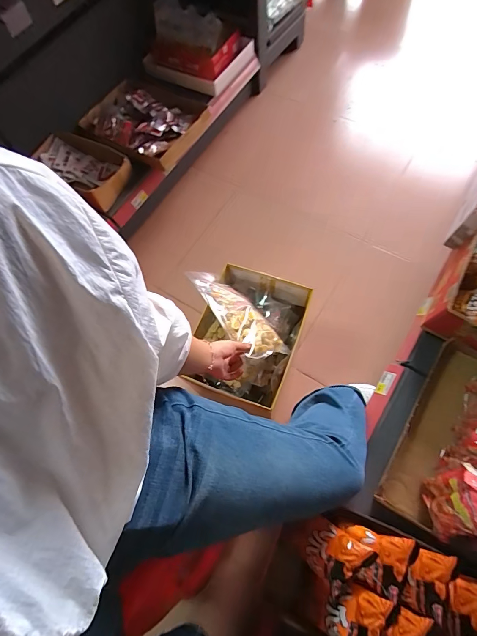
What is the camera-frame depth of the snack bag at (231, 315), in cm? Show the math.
Opposite edges: (197, 272), (271, 355)
True size across the view: about 24.4 cm
Size in the image = sqrt((271 - 197)^2 + (355 - 272)^2) = 111 px
Focal length: about 340 px
Depth = focal length * true size / size in the image = 340 * 24.4 / 111 = 74.7 cm
